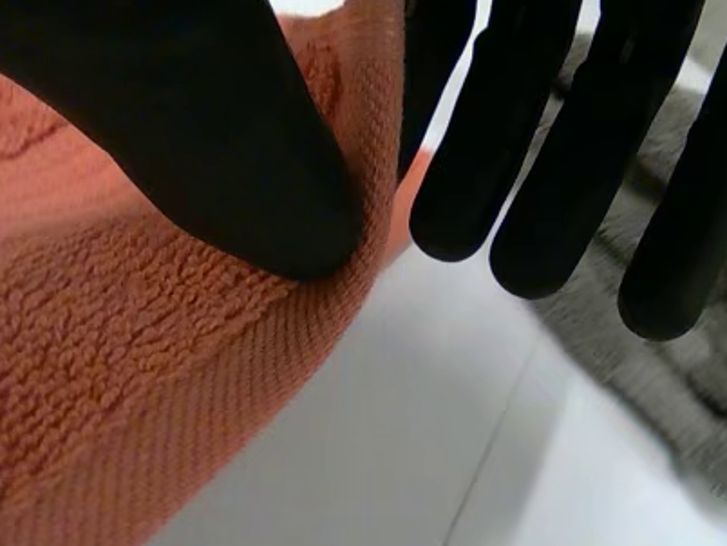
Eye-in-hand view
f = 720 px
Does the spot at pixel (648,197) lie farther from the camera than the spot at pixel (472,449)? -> yep
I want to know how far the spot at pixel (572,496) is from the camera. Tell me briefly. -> 21.1 centimetres from the camera.
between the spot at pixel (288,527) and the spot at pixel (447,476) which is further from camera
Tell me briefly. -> The spot at pixel (447,476) lies farther out.
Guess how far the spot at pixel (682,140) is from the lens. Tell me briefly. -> 23.1 centimetres, roughly.
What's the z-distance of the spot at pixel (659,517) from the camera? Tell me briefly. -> Roughly 22.0 centimetres.
